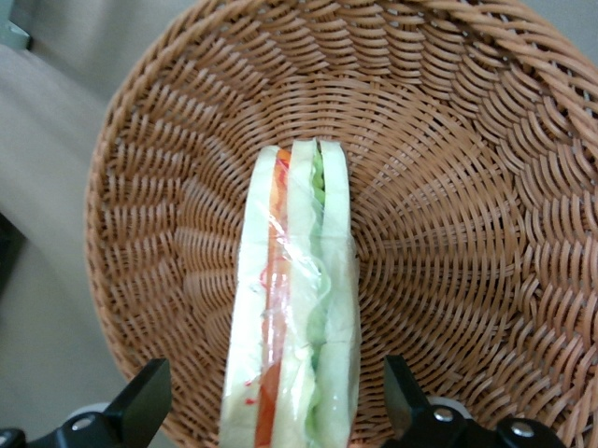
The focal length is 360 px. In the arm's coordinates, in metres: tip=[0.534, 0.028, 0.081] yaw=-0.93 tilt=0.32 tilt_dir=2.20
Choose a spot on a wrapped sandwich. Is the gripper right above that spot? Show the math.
Wrapped sandwich: at (294, 308)
Where the gripper would land: (275, 345)
Offset right in the image ≈ 0.014 m
Offset up in the image ≈ 0.024 m
Image right, in the arm's axes = (cos(yaw), sin(yaw)) = (cos(-0.93), sin(-0.93)) = (0.598, -0.802)
Image up, in the arm's axes = (-sin(yaw), cos(yaw)) = (0.802, 0.598)
Move = offset right × image right + offset up × image up = 0.014 × (0.598, -0.802) + 0.024 × (0.802, 0.598) = (0.028, 0.003) m
New position = tip + move = (0.534, 0.028) + (0.028, 0.003) = (0.562, 0.031) m
Length of the move = √(0.028² + 0.003²) = 0.028 m
Lined up (within 0.02 m)? 0.028 ≥ 0.02, so no
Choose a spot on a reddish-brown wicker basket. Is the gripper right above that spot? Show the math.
Reddish-brown wicker basket: at (448, 187)
Where the gripper would land: (275, 345)
Offset right in the image ≈ 0.074 m
Offset up in the image ≈ 0.068 m
Image right, in the arm's axes = (cos(yaw), sin(yaw)) = (cos(-0.93), sin(-0.93)) = (0.598, -0.802)
Image up, in the arm's axes = (-sin(yaw), cos(yaw)) = (0.802, 0.598)
Move = offset right × image right + offset up × image up = 0.074 × (0.598, -0.802) + 0.068 × (0.802, 0.598) = (0.099, -0.019) m
New position = tip + move = (0.534, 0.028) + (0.099, -0.019) = (0.633, 0.009) m
Length of the move = √(0.099² + (-0.019)²) = 0.101 m
Lined up (within 0.02 m)? 0.101 ≥ 0.02, so no
